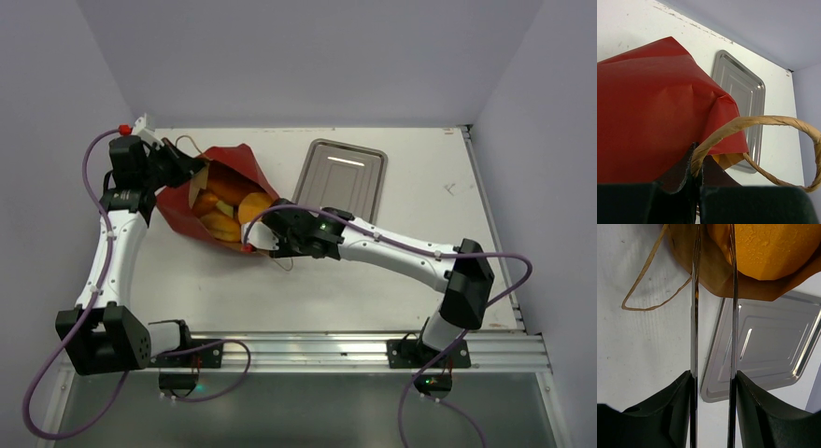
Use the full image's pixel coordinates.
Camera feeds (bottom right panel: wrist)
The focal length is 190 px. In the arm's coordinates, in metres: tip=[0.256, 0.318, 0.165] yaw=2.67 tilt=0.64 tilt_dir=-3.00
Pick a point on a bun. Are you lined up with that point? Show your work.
Bun: pixel (771, 245)
Going straight down, the gripper lands at: (657, 305)
Offset right in the picture ~ 0.110 m
Offset up in the picture ~ 0.076 m
Picture right, in the arm's axes = (cos(yaw), sin(yaw)) = (cos(2.67), sin(2.67)) = (-0.891, 0.454)
Picture up, in the arm's axes = (-sin(yaw), cos(yaw)) = (-0.454, -0.891)
Move = offset right * picture right + offset up * picture up = 0.110 * (-0.891, 0.454) + 0.076 * (-0.454, -0.891) = (-0.133, -0.018) m
Target = tip + move = (0.256, 0.318) + (-0.133, -0.018) = (0.123, 0.300) m
Length of the move = sqrt((-0.133)**2 + (-0.018)**2) = 0.134 m
Lined up (within 0.02 m)? 0.134 >= 0.02, so no
